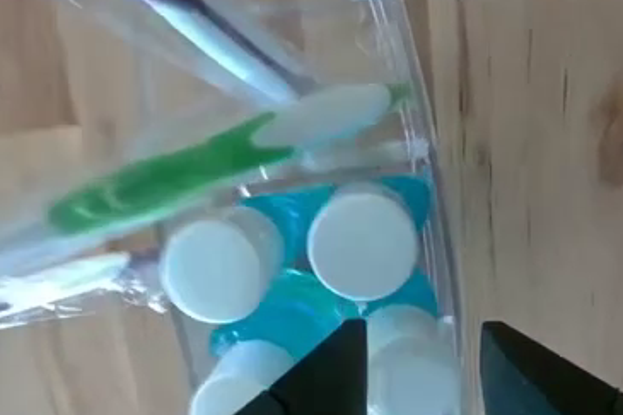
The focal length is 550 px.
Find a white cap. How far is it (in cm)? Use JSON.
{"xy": [362, 234], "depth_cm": 11.0}
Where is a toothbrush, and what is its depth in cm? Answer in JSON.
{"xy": [192, 7], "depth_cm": 19.2}
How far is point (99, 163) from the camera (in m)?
0.207
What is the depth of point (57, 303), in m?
0.220
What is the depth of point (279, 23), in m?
0.192
